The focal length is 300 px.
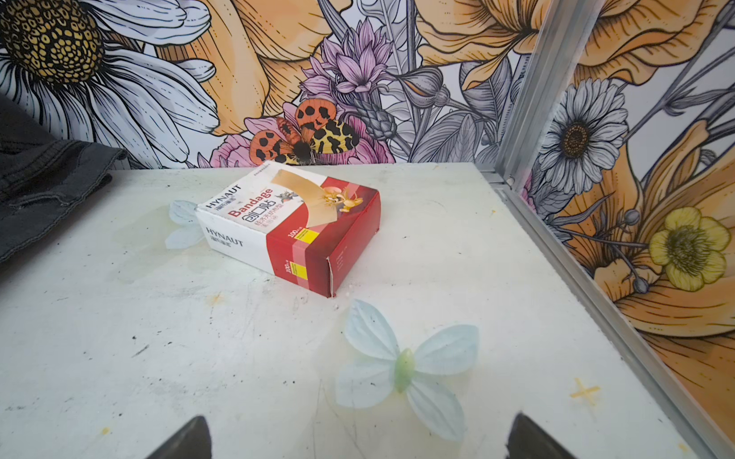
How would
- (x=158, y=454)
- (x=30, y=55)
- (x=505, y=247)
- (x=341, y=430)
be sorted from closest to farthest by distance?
1. (x=158, y=454)
2. (x=341, y=430)
3. (x=505, y=247)
4. (x=30, y=55)

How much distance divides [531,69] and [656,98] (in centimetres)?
15.2

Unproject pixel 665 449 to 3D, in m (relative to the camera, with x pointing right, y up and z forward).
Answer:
(0.182, -0.126, 0.177)

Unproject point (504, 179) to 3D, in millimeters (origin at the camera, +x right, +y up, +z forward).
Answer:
(211, 69, 478)

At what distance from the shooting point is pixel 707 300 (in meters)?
0.25

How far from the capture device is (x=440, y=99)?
427 millimetres

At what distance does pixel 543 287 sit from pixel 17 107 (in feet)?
1.94

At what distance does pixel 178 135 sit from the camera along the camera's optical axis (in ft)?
1.33

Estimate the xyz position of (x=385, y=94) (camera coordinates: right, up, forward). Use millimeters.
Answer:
(23, 163, 413)

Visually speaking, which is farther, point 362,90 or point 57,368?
point 362,90

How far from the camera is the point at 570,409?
0.627 feet

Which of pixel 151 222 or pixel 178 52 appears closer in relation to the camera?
pixel 151 222

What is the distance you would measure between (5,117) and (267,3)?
300 mm

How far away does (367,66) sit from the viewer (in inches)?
15.42

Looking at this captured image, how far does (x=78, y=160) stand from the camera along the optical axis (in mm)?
347

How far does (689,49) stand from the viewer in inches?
10.70

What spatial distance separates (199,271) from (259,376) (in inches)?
4.67

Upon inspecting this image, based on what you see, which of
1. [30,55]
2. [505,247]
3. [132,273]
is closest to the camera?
[132,273]

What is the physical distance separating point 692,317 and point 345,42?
1.389ft

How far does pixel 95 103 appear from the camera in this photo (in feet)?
1.22

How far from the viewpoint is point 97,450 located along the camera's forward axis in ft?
0.51

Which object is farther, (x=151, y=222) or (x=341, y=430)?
(x=151, y=222)

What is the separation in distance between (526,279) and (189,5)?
1.412ft
